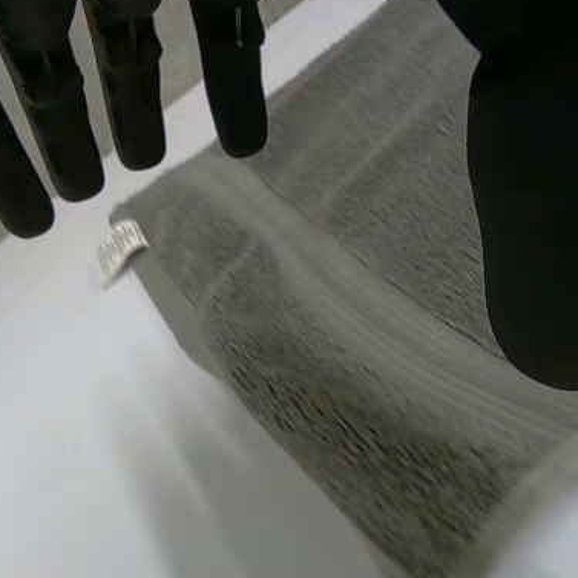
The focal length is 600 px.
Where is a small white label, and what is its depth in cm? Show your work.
Location: (128, 239)
Endpoints: (98, 267), (139, 227)
Span in the image = sqrt((139 - 98)**2 + (267 - 227)**2) = 57 px
Actual span ~ 4.3 cm
Depth = focal length * actual span / span in the image = 600 * 4.3 / 57 = 45.3 cm
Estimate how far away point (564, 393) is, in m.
0.20
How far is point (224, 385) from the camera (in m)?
0.29
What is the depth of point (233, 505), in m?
0.24
